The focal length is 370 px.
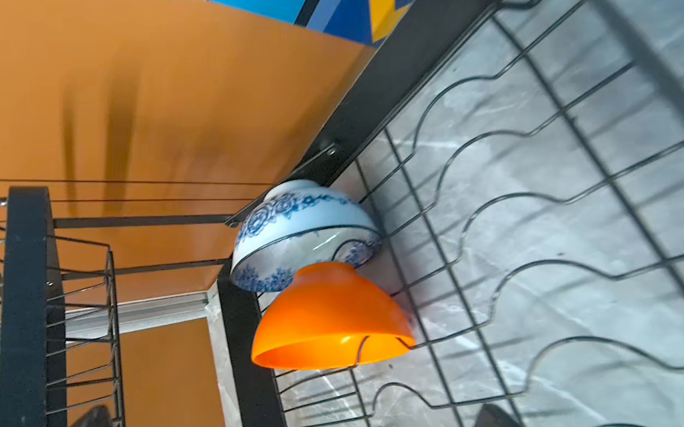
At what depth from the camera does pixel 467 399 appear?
25.3 cm

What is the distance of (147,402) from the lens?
2.031 ft

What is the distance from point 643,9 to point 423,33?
0.305ft

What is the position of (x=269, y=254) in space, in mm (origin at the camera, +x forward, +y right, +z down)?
(307, -64, 33)

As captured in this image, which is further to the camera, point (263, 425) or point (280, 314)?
point (263, 425)

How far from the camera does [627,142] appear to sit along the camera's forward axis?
0.614 feet

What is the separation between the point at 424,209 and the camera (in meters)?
0.265

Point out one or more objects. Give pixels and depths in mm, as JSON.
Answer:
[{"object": "plain orange bowl", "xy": [328, 317], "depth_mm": 216}, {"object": "blue-white floral bowl", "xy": [303, 227], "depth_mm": 227}]

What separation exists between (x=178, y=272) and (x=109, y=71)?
0.421 m

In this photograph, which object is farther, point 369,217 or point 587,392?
point 369,217

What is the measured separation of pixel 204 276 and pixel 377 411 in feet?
1.461

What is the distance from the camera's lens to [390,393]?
0.307 metres

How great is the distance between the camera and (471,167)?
245 millimetres

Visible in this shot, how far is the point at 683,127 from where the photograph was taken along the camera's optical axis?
0.173 meters

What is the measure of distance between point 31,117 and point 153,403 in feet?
1.839

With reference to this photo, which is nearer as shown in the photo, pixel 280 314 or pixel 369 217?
pixel 280 314

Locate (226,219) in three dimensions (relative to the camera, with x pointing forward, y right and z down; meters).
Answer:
(0.299, -0.099, 0.005)

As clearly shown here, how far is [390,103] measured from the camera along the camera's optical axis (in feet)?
0.837
